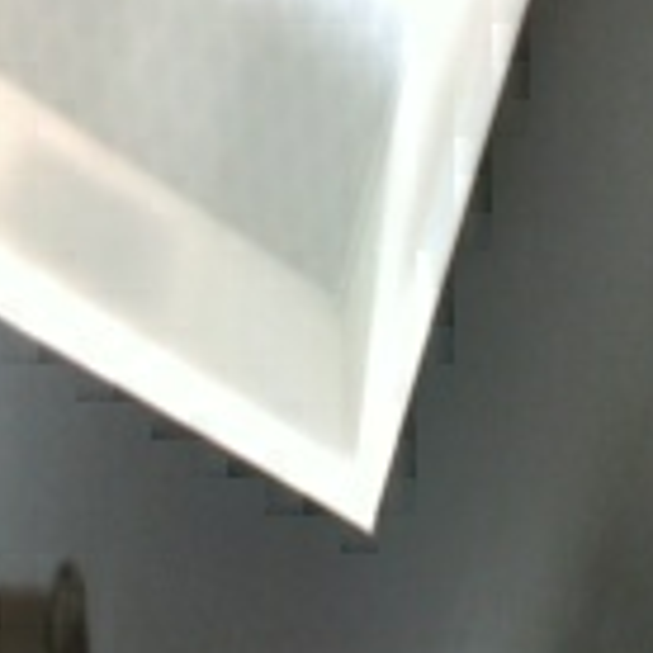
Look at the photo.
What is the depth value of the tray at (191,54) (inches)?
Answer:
About 5.7 inches.
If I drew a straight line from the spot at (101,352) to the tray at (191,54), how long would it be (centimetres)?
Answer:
About 4.5 centimetres.
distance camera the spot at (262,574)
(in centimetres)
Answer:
About 17.6 centimetres.
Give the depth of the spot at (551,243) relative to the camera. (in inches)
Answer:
About 6.3 inches.
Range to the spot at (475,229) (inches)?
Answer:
About 6.2 inches.
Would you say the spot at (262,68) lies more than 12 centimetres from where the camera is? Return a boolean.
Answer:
True
